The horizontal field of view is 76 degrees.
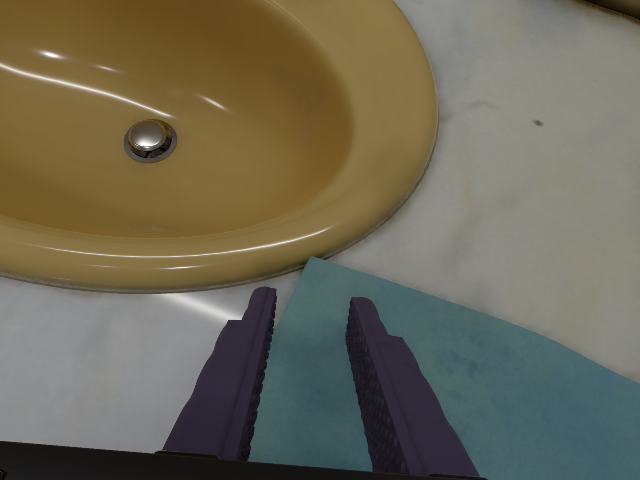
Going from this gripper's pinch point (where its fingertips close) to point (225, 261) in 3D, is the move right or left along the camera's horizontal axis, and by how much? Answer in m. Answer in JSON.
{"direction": "left", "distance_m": 0.053}

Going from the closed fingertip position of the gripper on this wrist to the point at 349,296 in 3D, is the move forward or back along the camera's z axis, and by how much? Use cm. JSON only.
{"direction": "forward", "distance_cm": 5.3}

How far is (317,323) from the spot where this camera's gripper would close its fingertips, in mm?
47

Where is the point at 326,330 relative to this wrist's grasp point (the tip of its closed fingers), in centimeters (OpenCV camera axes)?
(0.8, 1.8, 4.4)

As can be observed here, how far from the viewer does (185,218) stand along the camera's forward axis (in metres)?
0.380

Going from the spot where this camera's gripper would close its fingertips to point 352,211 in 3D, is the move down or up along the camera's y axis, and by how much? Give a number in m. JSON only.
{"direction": "up", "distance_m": 0.056}

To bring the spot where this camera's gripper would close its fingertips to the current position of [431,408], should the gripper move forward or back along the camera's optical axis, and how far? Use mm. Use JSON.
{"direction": "back", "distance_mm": 92}

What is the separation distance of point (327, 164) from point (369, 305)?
173 millimetres

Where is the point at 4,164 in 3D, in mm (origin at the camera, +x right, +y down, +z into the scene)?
(-288, -69, 370)

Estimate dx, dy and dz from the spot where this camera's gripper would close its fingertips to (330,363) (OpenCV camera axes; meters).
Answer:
(0.011, 0.036, 0.037)

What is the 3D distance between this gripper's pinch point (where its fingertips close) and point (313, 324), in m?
0.047

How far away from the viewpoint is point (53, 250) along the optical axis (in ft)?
0.778

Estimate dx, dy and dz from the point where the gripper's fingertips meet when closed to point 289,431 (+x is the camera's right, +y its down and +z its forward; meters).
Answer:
(-0.013, 0.070, 0.023)

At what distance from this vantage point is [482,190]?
29.6 cm

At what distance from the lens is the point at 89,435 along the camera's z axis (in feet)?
0.722

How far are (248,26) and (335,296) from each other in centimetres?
26.0

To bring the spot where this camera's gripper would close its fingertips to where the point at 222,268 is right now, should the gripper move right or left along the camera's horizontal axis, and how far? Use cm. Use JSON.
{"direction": "left", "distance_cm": 5.5}

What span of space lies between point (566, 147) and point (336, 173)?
0.183 metres

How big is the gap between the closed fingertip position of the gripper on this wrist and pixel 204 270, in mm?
78

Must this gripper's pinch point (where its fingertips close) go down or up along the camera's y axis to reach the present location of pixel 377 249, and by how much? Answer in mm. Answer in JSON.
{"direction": "up", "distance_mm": 31}
